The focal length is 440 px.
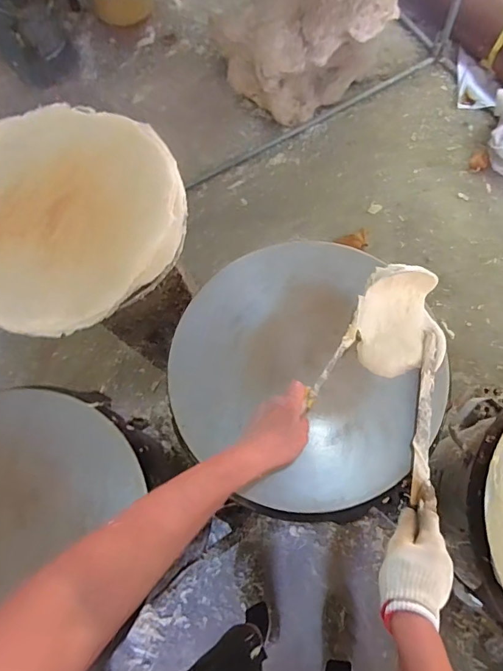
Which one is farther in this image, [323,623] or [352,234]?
[352,234]

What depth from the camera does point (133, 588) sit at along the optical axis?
0.36m

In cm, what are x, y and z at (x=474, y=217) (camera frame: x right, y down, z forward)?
(82.9, -43.4, 158.6)

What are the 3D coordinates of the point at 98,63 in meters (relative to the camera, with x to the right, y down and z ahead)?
(-0.679, -1.228, 2.189)

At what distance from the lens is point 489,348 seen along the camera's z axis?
1.44 meters

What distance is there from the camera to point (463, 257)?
5.062 ft

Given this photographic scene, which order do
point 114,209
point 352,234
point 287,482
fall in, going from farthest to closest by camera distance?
point 352,234 → point 114,209 → point 287,482

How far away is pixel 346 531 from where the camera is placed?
4.167 ft

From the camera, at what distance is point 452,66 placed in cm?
184.9

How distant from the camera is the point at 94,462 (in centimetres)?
61.7

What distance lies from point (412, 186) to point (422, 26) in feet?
2.45

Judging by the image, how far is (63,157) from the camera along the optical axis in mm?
774

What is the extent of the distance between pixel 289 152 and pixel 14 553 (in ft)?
5.45

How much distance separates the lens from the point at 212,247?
1.75 metres

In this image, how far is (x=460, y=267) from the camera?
1537 millimetres

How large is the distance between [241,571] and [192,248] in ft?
3.75

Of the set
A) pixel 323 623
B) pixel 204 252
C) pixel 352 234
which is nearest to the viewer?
pixel 323 623

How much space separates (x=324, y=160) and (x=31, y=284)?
4.533 feet

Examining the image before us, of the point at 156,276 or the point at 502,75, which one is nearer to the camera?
the point at 156,276

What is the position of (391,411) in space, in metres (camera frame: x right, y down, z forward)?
(0.194, 0.105, 0.584)

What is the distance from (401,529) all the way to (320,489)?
0.11 metres

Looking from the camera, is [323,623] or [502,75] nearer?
[323,623]

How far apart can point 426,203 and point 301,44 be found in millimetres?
710
